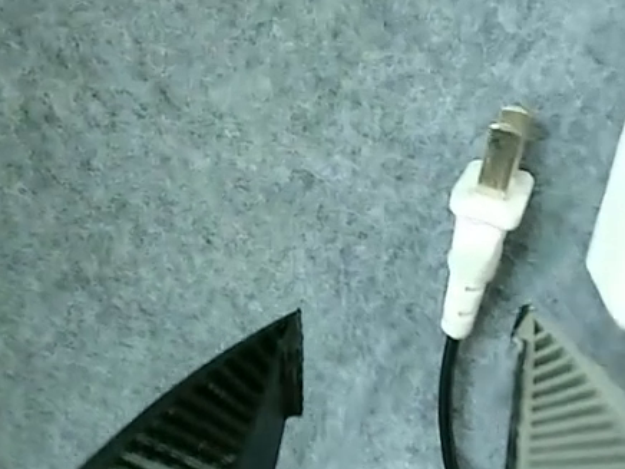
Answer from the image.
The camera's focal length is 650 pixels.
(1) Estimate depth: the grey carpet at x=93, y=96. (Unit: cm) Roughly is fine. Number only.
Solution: 16
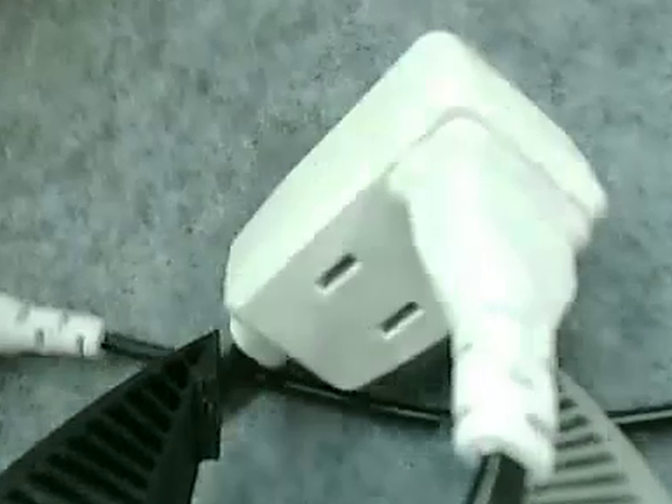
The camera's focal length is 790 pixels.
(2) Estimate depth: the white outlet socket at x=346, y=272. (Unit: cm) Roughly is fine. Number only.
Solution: 10
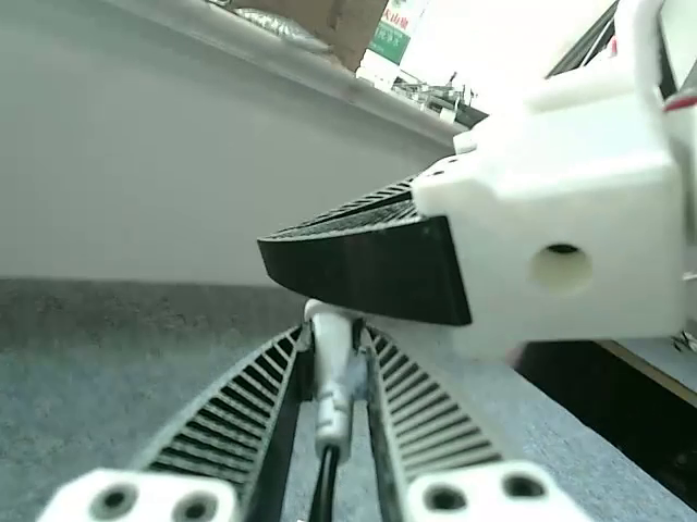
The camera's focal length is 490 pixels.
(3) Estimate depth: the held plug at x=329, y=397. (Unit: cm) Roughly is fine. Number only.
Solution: 12
